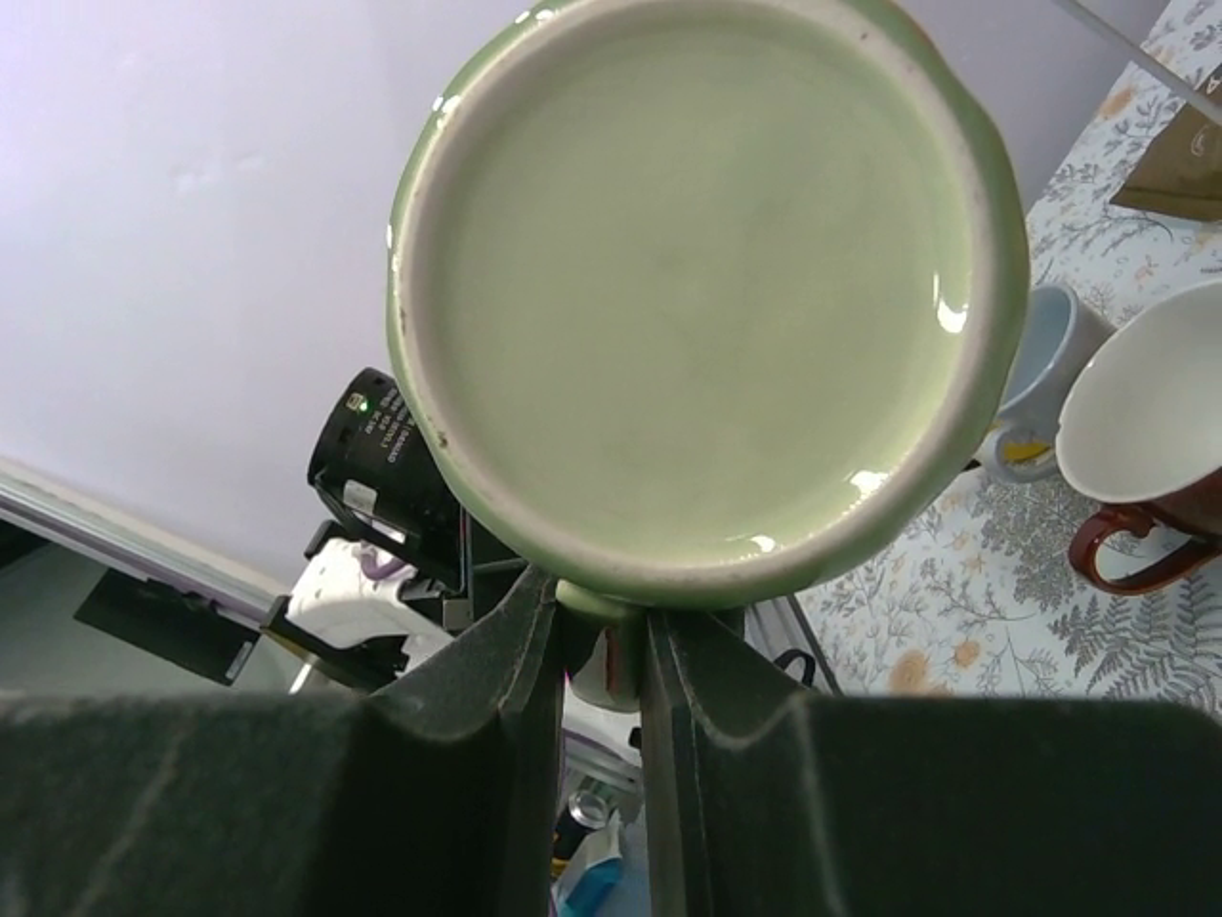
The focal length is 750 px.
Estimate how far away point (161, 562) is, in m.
0.804
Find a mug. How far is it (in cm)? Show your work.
Position in the image: (1138, 440)
Opposite edges: (1138, 316), (1138, 593)
Apparent size = 593 - 316 = 277 px
Real size ~ 13.4 cm
Depth = focal length * real size / apparent size = 750 * 13.4 / 277 = 36.3 cm
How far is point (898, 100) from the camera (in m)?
0.081
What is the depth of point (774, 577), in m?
0.088
